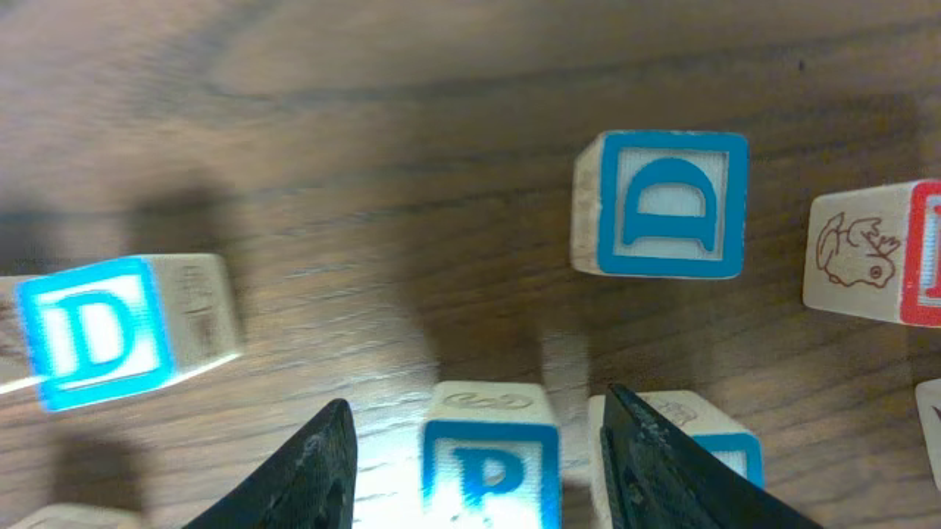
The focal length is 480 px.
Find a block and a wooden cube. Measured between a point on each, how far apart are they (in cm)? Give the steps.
Block: pixel (662, 181), depth ≈ 9.9 cm
Wooden cube: pixel (128, 316), depth ≈ 10.5 cm
Offset across the image ≈ 11.9 cm
Depth offset = 10.5 - 9.9 = 0.6 cm
Distance = sqrt(offset across the image^2 + depth offset^2) = sqrt(11.9^2 + 0.6^2) = 11.9 cm
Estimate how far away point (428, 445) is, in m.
0.10
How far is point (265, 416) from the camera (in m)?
0.13
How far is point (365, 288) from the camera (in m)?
0.13
